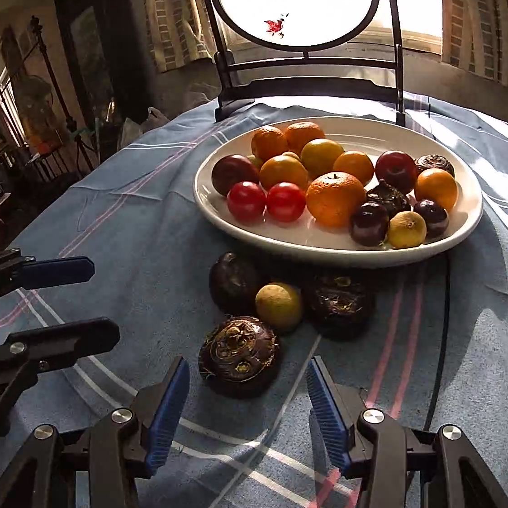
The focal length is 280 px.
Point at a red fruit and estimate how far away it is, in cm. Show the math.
Position in the image: (286, 199)
Edge pixels: (266, 202), (305, 202)
Apparent size = 305 − 266 = 39 px
Actual size ≈ 2.9 cm
Distance = focal length × actual size ÷ apparent size = 280 × 2.9 ÷ 39 = 20.8 cm
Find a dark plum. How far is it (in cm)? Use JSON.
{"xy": [434, 213], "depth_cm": 15.2}
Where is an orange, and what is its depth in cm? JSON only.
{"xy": [334, 195], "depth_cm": 17.3}
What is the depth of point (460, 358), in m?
0.119
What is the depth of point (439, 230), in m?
0.153
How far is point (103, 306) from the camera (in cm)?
19.9
